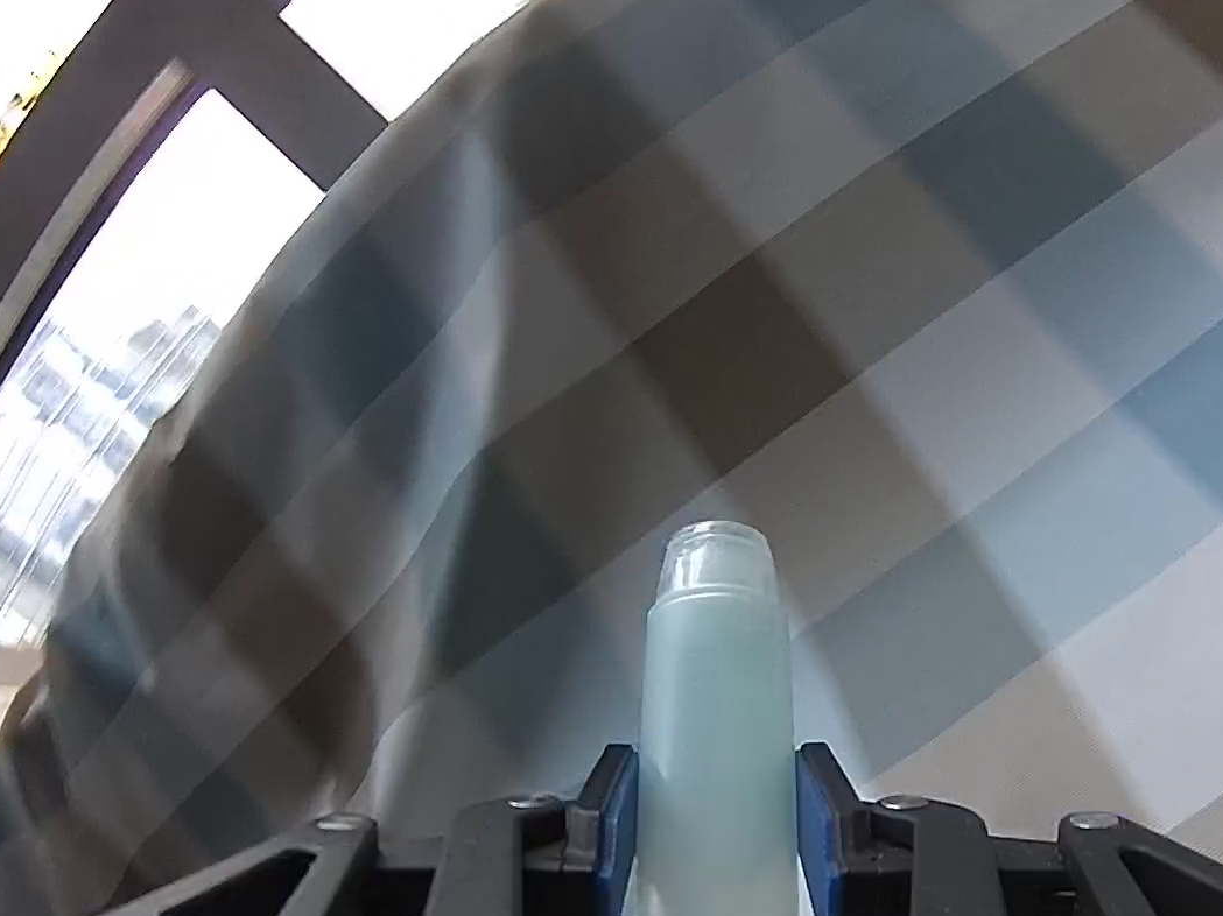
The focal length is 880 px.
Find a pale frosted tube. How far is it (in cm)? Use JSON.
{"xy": [712, 881], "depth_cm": 12.6}
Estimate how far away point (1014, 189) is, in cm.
27.0
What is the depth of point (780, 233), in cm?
29.4
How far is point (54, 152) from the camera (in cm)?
40.1
